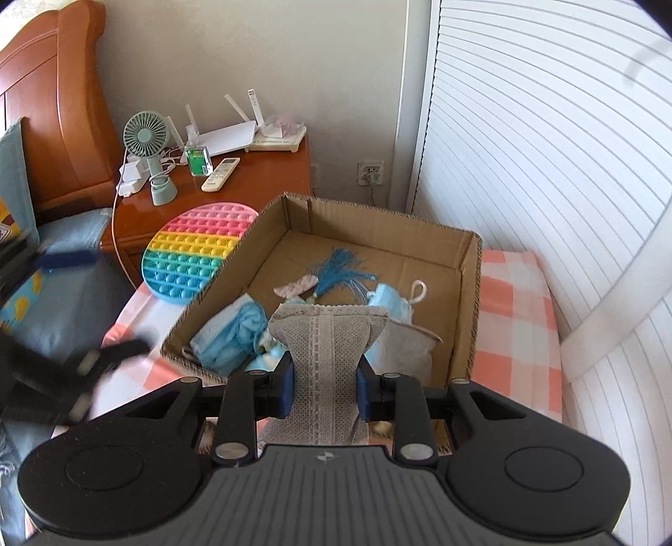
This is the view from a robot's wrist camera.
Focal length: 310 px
more distant: the box at pixel 471,294 or pixel 342,151 - pixel 342,151
nearer the camera, pixel 82,205 or pixel 93,116 - pixel 93,116
farther from viewpoint pixel 138,180 vs pixel 353,418 - pixel 138,180
depth at pixel 110,97 - 63.1 centimetres
depth at pixel 448,188 - 71.2 centimetres
